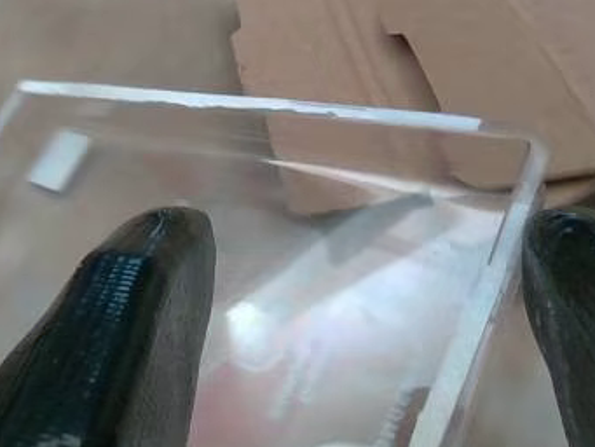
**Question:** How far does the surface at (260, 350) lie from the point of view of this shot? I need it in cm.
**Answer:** 16.3 centimeters

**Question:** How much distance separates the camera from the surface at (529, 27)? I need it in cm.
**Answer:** 15.7 centimeters

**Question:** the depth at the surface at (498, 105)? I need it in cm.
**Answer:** 15.0 centimeters

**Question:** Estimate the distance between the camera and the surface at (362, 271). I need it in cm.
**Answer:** 16.1 centimeters

